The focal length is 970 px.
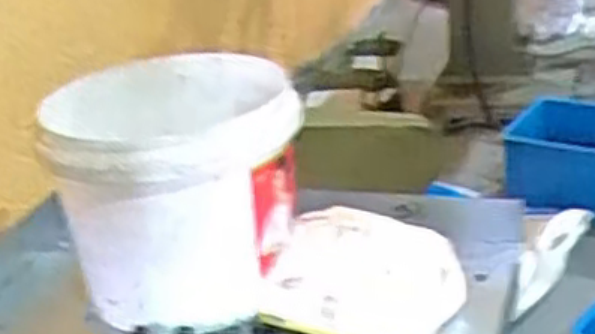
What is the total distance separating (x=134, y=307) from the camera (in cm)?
69.0

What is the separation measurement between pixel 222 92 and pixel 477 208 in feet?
0.741

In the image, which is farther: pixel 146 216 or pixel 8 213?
pixel 8 213

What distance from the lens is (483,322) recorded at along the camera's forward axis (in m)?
0.681

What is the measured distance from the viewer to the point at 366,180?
193.0 centimetres

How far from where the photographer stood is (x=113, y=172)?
2.045 ft

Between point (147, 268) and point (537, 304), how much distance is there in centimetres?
147.5

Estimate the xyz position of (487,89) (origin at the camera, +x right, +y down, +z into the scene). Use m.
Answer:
(0.560, -0.229, 2.849)

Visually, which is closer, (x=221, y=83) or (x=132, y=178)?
(x=132, y=178)

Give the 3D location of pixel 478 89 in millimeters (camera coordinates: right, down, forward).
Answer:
(527, -226, 2811)

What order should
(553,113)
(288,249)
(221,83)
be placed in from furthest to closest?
(553,113) → (221,83) → (288,249)

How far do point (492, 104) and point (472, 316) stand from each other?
2.262 meters

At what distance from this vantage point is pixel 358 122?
180.6 cm

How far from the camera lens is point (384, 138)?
1.825 metres

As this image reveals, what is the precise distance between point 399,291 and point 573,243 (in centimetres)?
163.7

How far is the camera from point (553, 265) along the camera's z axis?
207.3cm

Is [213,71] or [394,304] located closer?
[394,304]

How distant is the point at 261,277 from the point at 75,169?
15.0 cm

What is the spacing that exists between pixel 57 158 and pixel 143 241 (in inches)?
3.15

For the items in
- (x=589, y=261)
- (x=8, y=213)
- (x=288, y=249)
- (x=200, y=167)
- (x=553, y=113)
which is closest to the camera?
(x=200, y=167)

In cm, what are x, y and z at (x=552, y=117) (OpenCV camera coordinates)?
(67.6, -13.1, 256.8)

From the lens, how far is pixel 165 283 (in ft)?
2.193

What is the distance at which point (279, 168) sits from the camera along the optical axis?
68.0 cm
